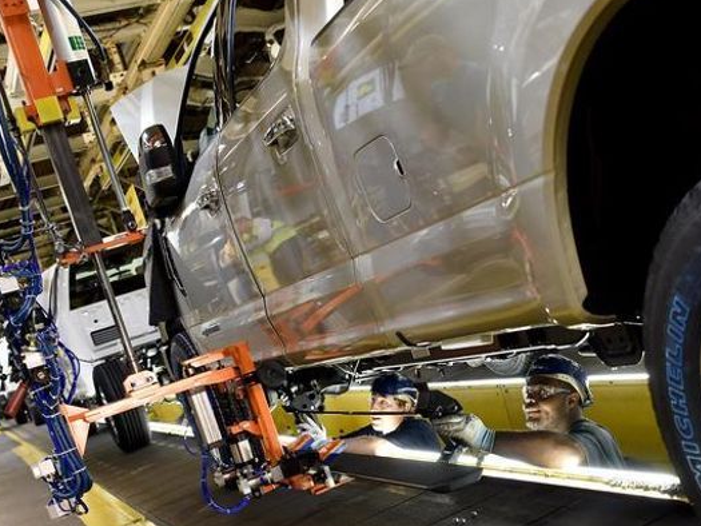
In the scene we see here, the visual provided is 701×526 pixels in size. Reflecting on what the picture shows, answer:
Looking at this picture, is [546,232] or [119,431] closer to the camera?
[546,232]

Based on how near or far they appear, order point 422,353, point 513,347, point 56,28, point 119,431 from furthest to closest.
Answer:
point 119,431 > point 56,28 > point 422,353 > point 513,347

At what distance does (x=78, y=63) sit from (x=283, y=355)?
1.99m

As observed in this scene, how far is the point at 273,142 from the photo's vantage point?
2811mm

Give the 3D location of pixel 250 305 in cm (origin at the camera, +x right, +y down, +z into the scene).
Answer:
(-39, 17, 360)

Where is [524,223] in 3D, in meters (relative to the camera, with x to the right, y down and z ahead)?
(0.35, -0.08, 1.78)

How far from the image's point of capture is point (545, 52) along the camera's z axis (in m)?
1.59

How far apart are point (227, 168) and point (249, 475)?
1.18 m

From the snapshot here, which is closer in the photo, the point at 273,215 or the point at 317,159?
the point at 317,159

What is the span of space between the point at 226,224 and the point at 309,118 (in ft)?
3.67

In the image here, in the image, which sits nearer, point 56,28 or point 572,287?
point 572,287

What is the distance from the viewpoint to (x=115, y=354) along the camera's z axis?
8979 mm

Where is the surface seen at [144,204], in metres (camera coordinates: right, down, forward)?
(-1.07, -0.30, 4.83)

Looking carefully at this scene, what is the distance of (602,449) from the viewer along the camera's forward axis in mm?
2496

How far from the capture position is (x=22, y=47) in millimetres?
4690

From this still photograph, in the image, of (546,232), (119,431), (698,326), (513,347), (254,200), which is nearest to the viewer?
(698,326)

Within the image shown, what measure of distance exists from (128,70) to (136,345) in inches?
115

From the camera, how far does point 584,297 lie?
175cm

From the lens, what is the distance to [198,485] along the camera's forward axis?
5.33 m

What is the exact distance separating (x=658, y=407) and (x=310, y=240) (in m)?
1.39

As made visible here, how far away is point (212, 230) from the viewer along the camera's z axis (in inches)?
147

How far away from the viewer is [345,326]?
279 centimetres

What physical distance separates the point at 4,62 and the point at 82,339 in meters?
3.43
